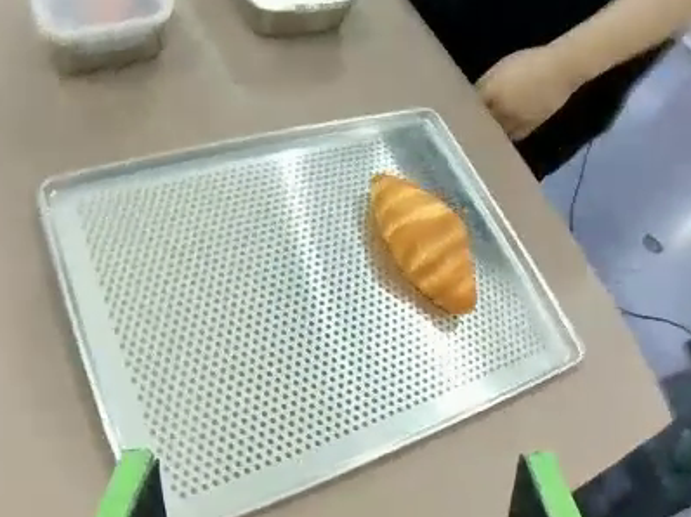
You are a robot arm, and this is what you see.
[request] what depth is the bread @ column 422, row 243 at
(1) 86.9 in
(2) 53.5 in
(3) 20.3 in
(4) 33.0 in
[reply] (3) 20.3 in
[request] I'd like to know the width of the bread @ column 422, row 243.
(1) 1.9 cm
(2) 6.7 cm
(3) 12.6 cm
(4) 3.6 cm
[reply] (2) 6.7 cm
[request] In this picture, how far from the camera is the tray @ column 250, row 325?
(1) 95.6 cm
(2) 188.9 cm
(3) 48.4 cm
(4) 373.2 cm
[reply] (3) 48.4 cm
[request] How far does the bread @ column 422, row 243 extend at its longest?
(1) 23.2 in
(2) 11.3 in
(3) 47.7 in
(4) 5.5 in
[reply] (4) 5.5 in
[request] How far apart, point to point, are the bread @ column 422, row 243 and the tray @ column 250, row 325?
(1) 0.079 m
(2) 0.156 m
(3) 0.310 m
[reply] (2) 0.156 m
